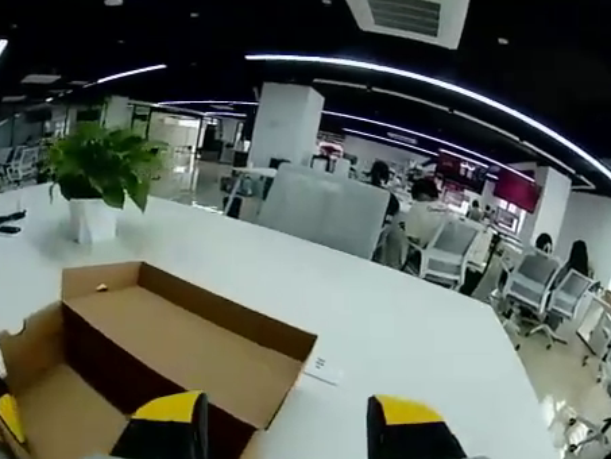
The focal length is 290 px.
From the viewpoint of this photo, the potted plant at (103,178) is 0.55 m away.
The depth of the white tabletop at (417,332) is 0.55 m.
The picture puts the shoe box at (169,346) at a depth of 0.26 m.
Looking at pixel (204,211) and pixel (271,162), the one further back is pixel (271,162).
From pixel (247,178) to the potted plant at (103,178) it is 3.57 m.
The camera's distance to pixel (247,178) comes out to 4.04 m.
